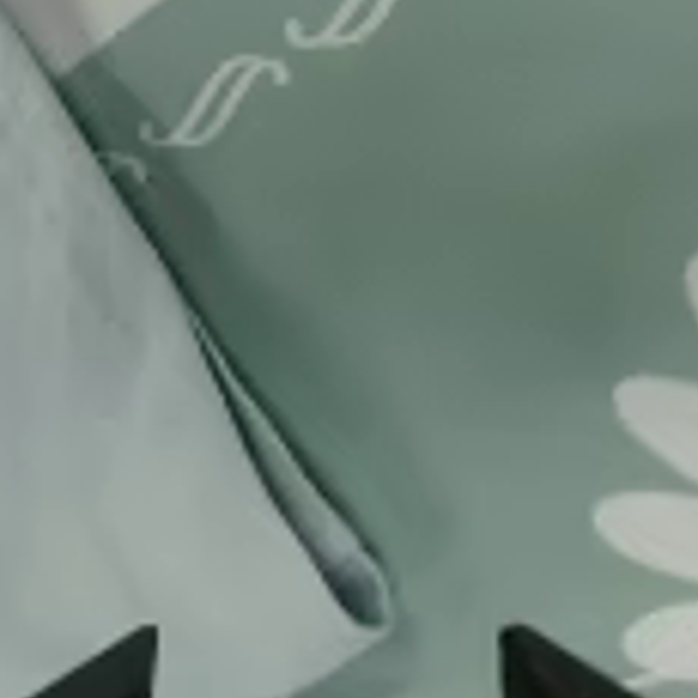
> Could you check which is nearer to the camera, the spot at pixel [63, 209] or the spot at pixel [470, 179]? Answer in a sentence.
Out of the spot at pixel [63, 209] and the spot at pixel [470, 179], closest to the camera is the spot at pixel [470, 179].
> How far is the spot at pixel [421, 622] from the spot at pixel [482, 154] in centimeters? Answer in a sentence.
The distance from the spot at pixel [421, 622] to the spot at pixel [482, 154] is 8.3 cm.
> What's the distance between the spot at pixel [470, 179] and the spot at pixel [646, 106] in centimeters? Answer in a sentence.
Measured point to point, the spot at pixel [470, 179] and the spot at pixel [646, 106] are 3.0 cm apart.
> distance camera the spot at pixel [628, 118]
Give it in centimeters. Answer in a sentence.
From the lens, the spot at pixel [628, 118] is about 20.2 cm away.
